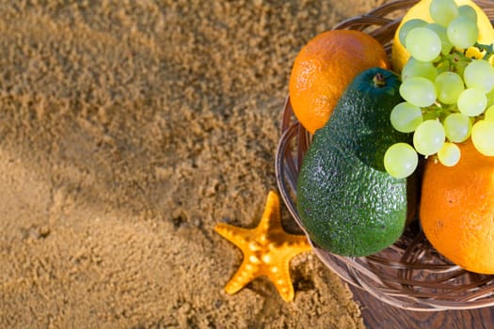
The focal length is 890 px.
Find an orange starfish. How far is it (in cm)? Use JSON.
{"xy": [264, 250], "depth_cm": 75.4}
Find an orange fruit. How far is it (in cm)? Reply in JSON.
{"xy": [329, 72], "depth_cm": 63.3}
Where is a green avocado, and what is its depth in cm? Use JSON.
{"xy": [357, 173], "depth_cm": 59.9}
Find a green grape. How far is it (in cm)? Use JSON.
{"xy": [418, 91], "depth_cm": 55.7}
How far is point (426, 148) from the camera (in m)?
0.557
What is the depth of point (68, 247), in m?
0.823
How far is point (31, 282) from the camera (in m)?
0.815
